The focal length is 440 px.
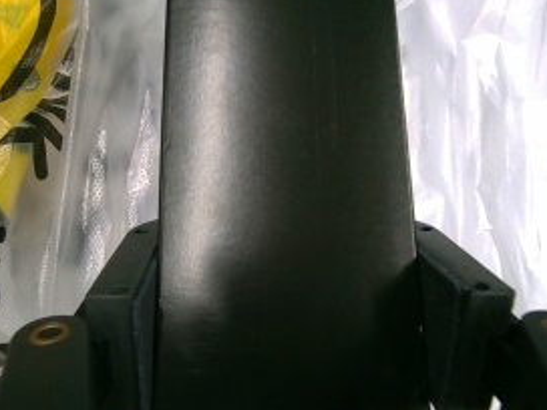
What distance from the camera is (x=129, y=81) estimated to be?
18.3cm

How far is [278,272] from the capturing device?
0.083 meters

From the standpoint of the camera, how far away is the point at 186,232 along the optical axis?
8.4 cm

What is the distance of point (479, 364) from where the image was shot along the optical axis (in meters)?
0.074

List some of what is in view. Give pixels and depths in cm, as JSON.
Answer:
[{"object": "long black rectangular box", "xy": [290, 179], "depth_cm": 8.7}]

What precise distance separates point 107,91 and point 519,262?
0.208 meters

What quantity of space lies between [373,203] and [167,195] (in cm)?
4.0

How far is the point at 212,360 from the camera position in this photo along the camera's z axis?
78 millimetres

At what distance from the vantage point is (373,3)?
9.7cm

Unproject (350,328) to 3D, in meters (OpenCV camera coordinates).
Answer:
(0.014, 0.023, 0.081)

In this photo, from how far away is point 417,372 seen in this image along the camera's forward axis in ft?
0.263

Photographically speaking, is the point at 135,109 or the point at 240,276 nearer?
the point at 240,276

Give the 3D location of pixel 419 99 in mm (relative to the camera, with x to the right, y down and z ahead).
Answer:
(75, -55, 235)

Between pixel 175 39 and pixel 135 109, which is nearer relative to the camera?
pixel 175 39

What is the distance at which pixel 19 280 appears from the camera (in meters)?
0.162

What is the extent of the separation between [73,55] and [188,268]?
0.455 ft

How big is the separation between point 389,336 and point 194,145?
52 millimetres
